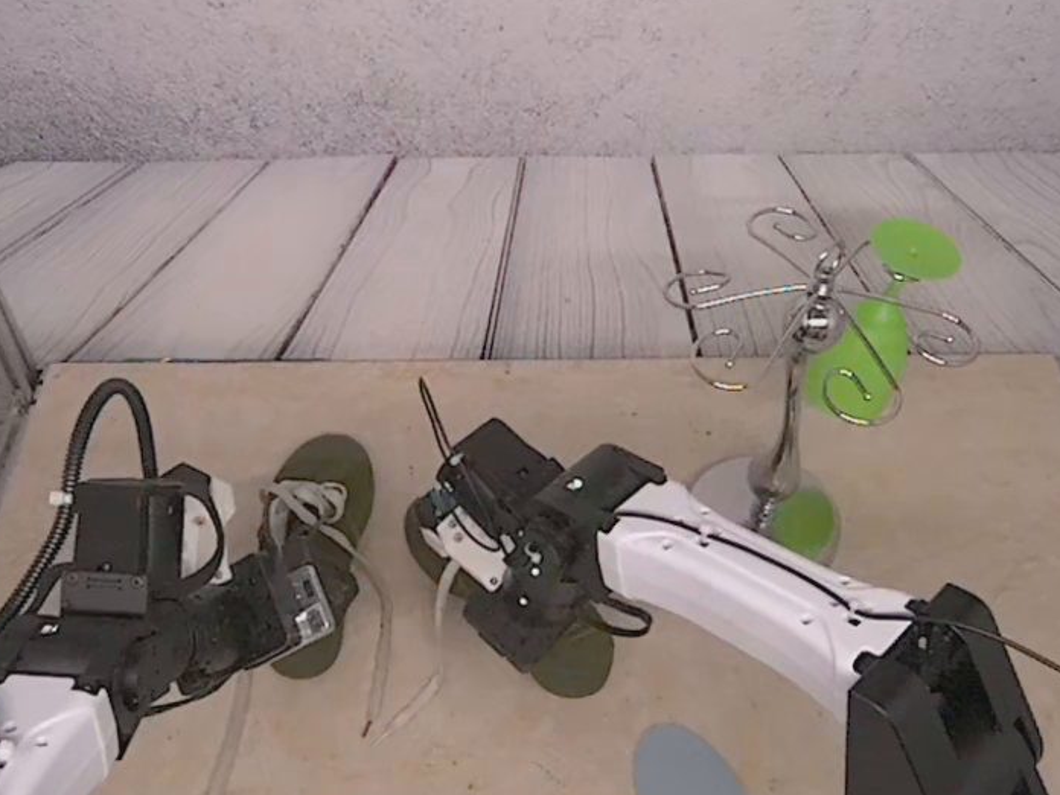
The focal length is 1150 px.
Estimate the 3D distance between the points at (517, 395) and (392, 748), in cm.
43.0
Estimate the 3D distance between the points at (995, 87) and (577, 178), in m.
0.381
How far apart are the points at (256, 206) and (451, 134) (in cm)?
20.8
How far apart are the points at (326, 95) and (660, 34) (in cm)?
30.0
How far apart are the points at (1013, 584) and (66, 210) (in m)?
0.967
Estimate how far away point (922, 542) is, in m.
1.091
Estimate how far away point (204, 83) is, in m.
1.022
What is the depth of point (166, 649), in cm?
63.7
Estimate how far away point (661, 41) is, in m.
0.994
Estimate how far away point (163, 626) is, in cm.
68.1
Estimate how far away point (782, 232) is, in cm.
94.6
